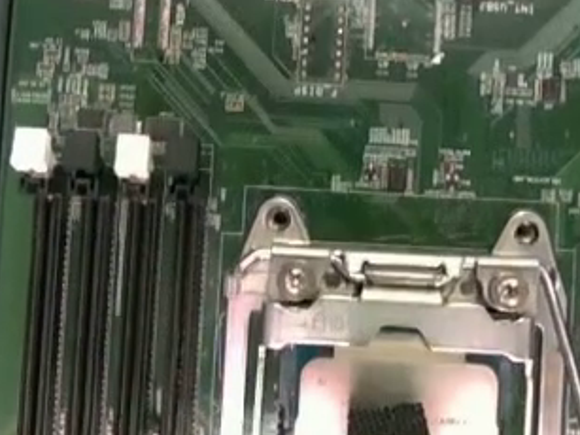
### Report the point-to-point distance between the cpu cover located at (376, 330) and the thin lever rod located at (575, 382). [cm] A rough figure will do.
4 centimeters

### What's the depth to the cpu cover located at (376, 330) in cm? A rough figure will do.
16 centimeters

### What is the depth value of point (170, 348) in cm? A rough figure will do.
17 centimeters

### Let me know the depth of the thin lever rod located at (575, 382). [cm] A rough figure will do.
15 centimeters

